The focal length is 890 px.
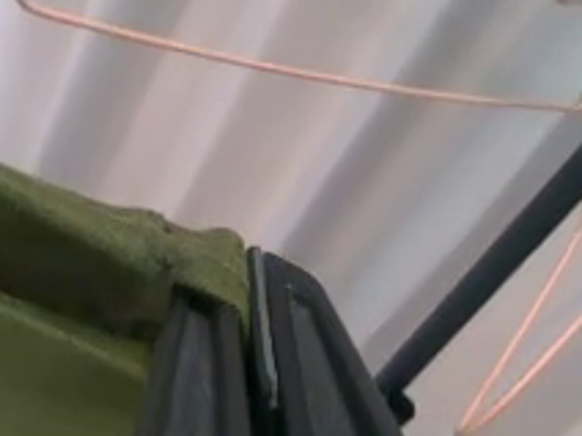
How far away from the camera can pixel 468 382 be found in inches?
53.63

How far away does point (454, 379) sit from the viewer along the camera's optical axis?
135.9 cm

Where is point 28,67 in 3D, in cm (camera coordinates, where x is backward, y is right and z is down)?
(-143.4, -43.1, -24.9)

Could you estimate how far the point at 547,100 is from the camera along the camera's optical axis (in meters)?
1.167

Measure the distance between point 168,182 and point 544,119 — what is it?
0.569 meters

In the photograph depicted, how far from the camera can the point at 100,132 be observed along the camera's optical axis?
142.9 cm

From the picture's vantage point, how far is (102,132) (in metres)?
1.428

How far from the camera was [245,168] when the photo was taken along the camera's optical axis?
1360 millimetres

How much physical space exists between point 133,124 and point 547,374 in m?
0.732

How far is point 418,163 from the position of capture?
1.254 m

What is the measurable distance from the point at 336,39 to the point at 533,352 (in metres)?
0.524

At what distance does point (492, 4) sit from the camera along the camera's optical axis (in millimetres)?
1152

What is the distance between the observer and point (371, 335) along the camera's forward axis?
1330 millimetres

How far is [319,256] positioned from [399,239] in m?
0.121

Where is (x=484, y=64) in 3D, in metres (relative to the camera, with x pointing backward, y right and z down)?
(-1.182, 0.240, -0.192)

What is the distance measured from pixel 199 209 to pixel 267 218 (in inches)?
4.57

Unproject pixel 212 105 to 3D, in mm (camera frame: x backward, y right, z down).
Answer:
(-1340, -119, -167)
